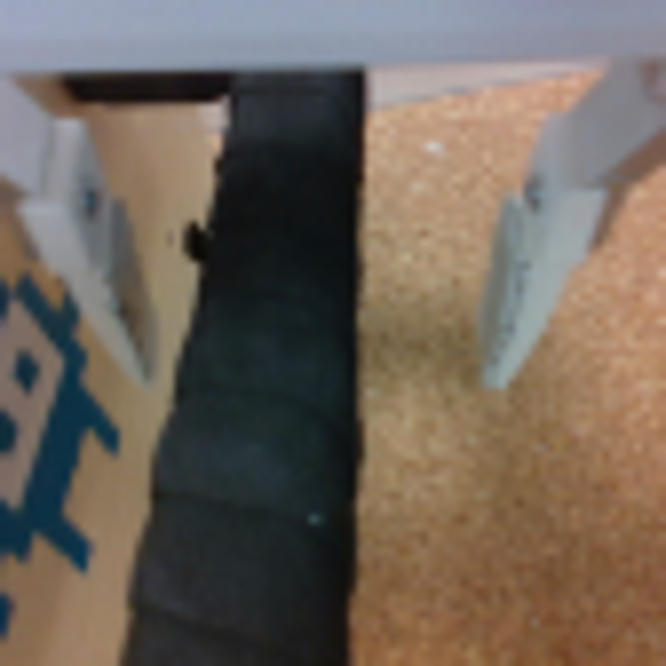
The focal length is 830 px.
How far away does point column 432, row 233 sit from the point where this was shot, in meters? It's roughly 0.356 m from the lens.
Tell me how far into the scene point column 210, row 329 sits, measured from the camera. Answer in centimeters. It's 13.0 cm away.
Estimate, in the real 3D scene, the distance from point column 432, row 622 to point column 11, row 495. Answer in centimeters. Just about 13.6 cm.
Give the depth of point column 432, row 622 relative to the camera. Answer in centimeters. I'd estimate 25.4 cm.
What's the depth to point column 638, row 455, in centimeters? The depth is 27.3 cm.
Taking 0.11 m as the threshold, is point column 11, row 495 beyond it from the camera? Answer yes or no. yes
